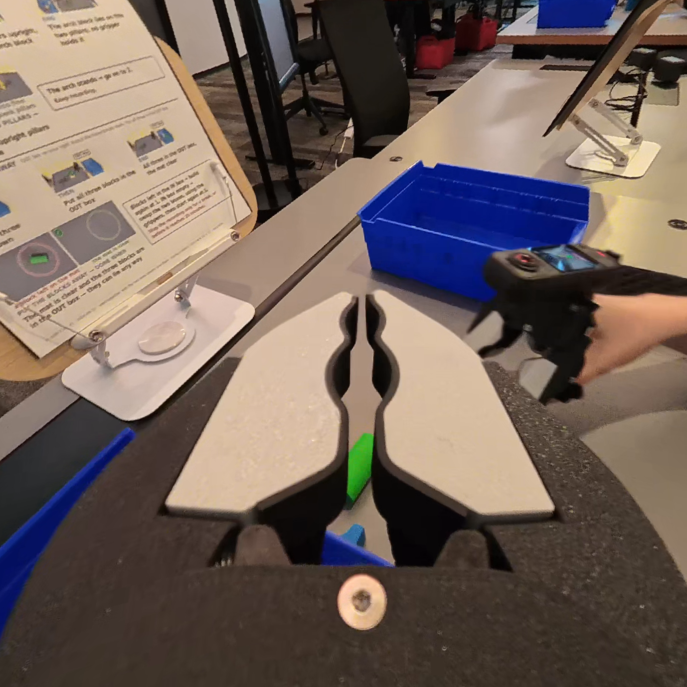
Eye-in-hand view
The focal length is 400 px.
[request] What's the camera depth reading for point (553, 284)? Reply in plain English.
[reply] Point (553, 284) is at a depth of 0.282 m.
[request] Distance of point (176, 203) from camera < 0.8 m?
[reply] Yes
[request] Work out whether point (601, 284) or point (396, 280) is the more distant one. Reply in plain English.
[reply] Of point (601, 284) and point (396, 280), the one with the larger depth is point (396, 280).
